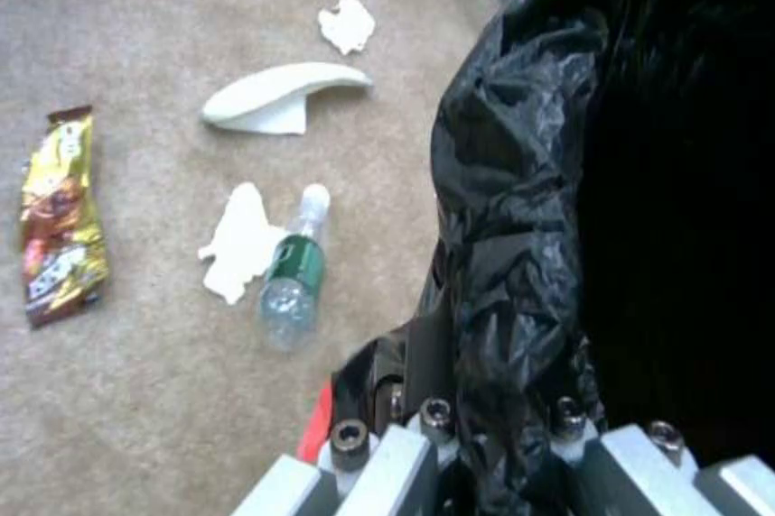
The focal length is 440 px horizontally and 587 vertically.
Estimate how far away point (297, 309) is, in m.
0.438
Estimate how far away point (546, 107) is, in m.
0.112
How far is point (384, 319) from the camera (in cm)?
52.5
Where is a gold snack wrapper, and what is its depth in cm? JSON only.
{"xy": [61, 217], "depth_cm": 44.8}
